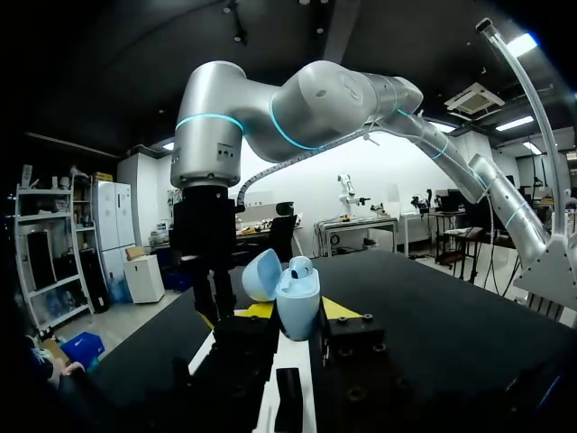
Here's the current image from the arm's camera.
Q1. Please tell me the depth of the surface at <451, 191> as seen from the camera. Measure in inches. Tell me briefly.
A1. The depth of the surface at <451, 191> is 118.1 inches.

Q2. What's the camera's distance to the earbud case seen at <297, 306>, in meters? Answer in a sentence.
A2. In this image, the depth of the earbud case seen at <297, 306> is roughly 0.092 meters.

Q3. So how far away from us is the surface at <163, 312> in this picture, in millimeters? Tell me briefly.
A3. The surface at <163, 312> is at a depth of 322 millimeters.

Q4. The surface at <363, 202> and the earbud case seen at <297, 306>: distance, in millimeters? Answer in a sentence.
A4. The earbud case seen at <297, 306> lies at a distance from the surface at <363, 202> of about 2704 millimeters.

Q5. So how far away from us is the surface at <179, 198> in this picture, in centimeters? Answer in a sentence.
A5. The surface at <179, 198> has a depth from the camera of 306.3 centimeters.

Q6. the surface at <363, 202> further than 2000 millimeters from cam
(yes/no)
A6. yes

